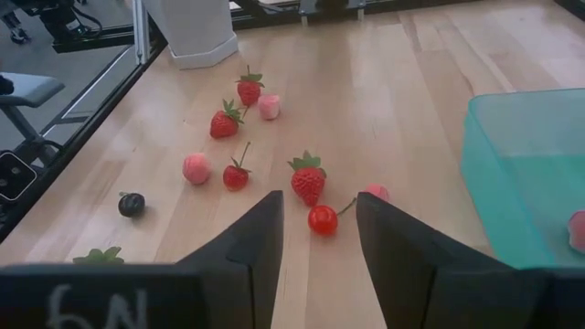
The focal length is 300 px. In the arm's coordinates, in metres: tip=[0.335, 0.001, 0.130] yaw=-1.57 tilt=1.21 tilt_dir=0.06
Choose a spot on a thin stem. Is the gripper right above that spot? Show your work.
Thin stem: at (345, 209)
Going straight down, the gripper lands: below the picture
Gap right in the picture ~ 0.019 m
Gap up in the picture ~ 0.108 m
Picture right, in the arm's axes = (cos(yaw), sin(yaw)) = (cos(-1.57), sin(-1.57)) = (0.001, -1.000)
Picture up, in the arm's axes = (-sin(yaw), cos(yaw)) = (1.000, 0.001)
Move = gap right * picture right + gap up * picture up = 0.019 * (0.001, -1.000) + 0.108 * (1.000, 0.001) = (0.108, -0.019) m
Target = tip + move = (0.335, 0.001) + (0.108, -0.019) = (0.443, -0.018) m
Distance to move = sqrt(0.108**2 + (-0.019)**2) = 0.110 m
Lined up (within 0.02 m)? 0.110 >= 0.02, so no
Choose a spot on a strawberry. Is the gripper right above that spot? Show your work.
Strawberry: at (307, 181)
Going straight down, the gripper lands: below the picture
Gap right in the picture ~ -0.013 m
Gap up in the picture ~ 0.124 m
Picture right, in the arm's axes = (cos(yaw), sin(yaw)) = (cos(-1.57), sin(-1.57)) = (0.001, -1.000)
Picture up, in the arm's axes = (-sin(yaw), cos(yaw)) = (1.000, 0.001)
Move = gap right * picture right + gap up * picture up = -0.013 * (0.001, -1.000) + 0.124 * (1.000, 0.001) = (0.124, 0.013) m
Target = tip + move = (0.335, 0.001) + (0.124, 0.013) = (0.459, 0.014) m
Distance to move = sqrt(0.124**2 + 0.013**2) = 0.125 m
Lined up (within 0.02 m)? 0.125 >= 0.02, so no
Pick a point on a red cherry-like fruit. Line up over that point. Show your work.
Red cherry-like fruit: at (234, 173)
Going straight down, the gripper lands: below the picture
Gap right in the picture ~ -0.089 m
Gap up in the picture ~ 0.152 m
Picture right, in the arm's axes = (cos(yaw), sin(yaw)) = (cos(-1.57), sin(-1.57)) = (0.001, -1.000)
Picture up, in the arm's axes = (-sin(yaw), cos(yaw)) = (1.000, 0.001)
Move = gap right * picture right + gap up * picture up = -0.089 * (0.001, -1.000) + 0.152 * (1.000, 0.001) = (0.152, 0.089) m
Target = tip + move = (0.335, 0.001) + (0.152, 0.089) = (0.487, 0.090) m
Distance to move = sqrt(0.152**2 + 0.089**2) = 0.176 m
Lined up to begin with (within 0.02 m)? 0.176 >= 0.02, so no
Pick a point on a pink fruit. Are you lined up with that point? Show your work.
Pink fruit: at (196, 164)
Going straight down, the gripper lands: below the picture
Gap right in the picture ~ -0.130 m
Gap up in the picture ~ 0.164 m
Picture right, in the arm's axes = (cos(yaw), sin(yaw)) = (cos(-1.57), sin(-1.57)) = (0.001, -1.000)
Picture up, in the arm's axes = (-sin(yaw), cos(yaw)) = (1.000, 0.001)
Move = gap right * picture right + gap up * picture up = -0.130 * (0.001, -1.000) + 0.164 * (1.000, 0.001) = (0.164, 0.130) m
Target = tip + move = (0.335, 0.001) + (0.164, 0.130) = (0.499, 0.131) m
Distance to move = sqrt(0.164**2 + 0.130**2) = 0.209 m
Lined up (within 0.02 m)? 0.209 >= 0.02, so no
